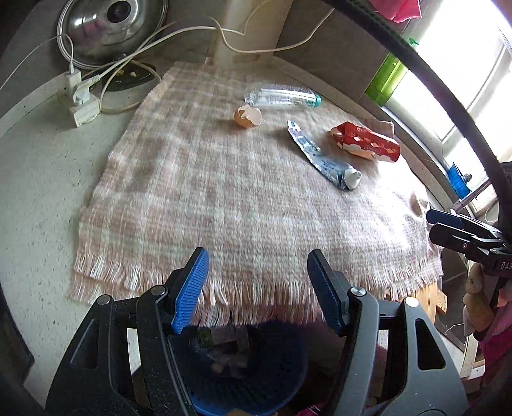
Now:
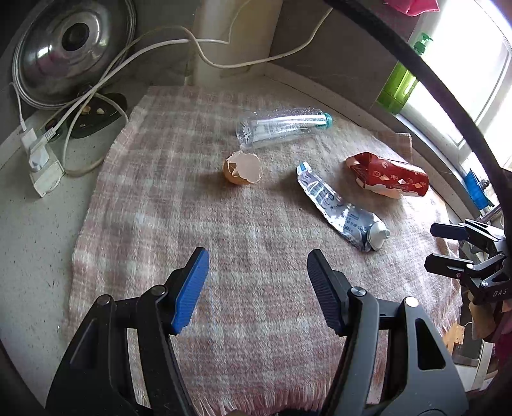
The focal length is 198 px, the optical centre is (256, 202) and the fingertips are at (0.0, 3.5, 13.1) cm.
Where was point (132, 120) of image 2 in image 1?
[165, 80]
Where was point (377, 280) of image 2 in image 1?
[351, 208]
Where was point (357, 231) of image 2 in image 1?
[334, 172]
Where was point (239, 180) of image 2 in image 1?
[245, 121]
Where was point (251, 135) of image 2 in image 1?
[255, 101]
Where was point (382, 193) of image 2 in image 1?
[358, 154]
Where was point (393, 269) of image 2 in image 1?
[366, 205]
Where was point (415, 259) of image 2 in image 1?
[388, 208]
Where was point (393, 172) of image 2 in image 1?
[366, 136]
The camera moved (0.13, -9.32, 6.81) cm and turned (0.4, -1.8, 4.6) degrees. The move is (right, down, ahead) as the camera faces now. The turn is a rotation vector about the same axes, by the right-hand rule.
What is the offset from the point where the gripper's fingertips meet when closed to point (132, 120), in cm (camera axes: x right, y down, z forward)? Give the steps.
Match in image 1: (165, 80)
Lens distortion: too large to triangulate
Depth by eye ≈ 23.5 cm
Right of the camera ≈ -18.5 cm
Down from the camera ≈ -12.2 cm
From the fingertips = (right, down, depth) − fingertips = (-18.5, -12.2, 23.5) − (0.0, 3.5, 13.1) = (-18.5, -15.7, 10.4) cm
Between the fingers? no
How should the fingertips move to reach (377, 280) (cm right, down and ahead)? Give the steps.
Match in image 1: (351, 208)
Lens distortion: too large to triangulate
Depth by eye ≈ 18.9 cm
Right of the camera ≈ 14.2 cm
Down from the camera ≈ 9.2 cm
From the fingertips = (right, down, depth) − fingertips = (14.2, 9.2, 18.9) − (0.0, 3.5, 13.1) = (14.2, 5.7, 5.8) cm
Between the fingers? no
